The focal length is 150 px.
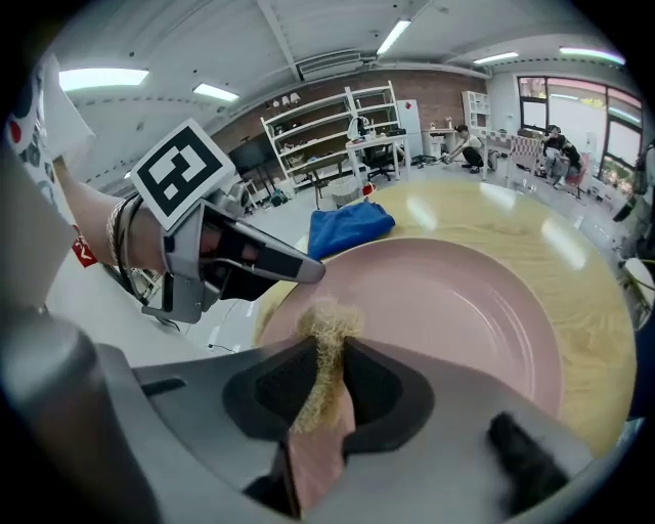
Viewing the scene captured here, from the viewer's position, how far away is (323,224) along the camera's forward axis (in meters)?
0.303

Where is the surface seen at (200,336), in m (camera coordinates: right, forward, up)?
(-1.312, 1.197, -0.737)

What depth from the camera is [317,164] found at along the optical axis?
2164 mm

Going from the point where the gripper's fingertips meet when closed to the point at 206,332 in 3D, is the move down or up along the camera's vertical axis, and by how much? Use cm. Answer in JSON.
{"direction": "down", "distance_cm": 63.2}

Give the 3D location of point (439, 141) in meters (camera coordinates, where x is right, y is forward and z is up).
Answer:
(2.770, 2.838, 3.089)

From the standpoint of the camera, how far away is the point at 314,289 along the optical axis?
0.169 metres

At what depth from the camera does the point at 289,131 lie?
9.621 feet

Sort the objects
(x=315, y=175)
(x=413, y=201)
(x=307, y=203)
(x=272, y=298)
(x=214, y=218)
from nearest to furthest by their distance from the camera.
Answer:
(x=214, y=218)
(x=272, y=298)
(x=413, y=201)
(x=315, y=175)
(x=307, y=203)

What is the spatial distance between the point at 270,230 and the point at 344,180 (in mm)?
1458

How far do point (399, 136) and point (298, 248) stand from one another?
2.347m

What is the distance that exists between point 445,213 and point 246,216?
4575 millimetres

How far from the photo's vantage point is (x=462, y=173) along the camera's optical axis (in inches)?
82.52

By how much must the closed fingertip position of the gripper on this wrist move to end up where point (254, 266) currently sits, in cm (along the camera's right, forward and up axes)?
(-5.5, 1.2, 5.0)

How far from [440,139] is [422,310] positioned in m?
4.960

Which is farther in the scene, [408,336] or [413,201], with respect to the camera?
[413,201]

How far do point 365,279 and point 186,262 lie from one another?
17.1 cm

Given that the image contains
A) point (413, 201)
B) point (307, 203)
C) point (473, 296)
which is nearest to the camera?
point (473, 296)

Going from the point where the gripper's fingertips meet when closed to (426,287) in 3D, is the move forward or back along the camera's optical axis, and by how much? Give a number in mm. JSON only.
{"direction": "forward", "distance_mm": 45}

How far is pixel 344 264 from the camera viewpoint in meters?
0.178

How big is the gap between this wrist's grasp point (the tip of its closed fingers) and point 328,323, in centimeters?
1.1

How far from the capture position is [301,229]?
215.9 cm

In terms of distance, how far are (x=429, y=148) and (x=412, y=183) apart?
4391 mm

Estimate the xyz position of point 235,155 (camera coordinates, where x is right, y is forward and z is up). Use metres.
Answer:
(-2.574, 3.318, 2.942)

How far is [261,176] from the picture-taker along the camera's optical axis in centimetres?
374.4

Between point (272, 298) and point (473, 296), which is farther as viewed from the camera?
point (272, 298)

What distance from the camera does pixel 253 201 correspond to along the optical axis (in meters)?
3.935

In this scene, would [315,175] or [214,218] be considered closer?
[214,218]
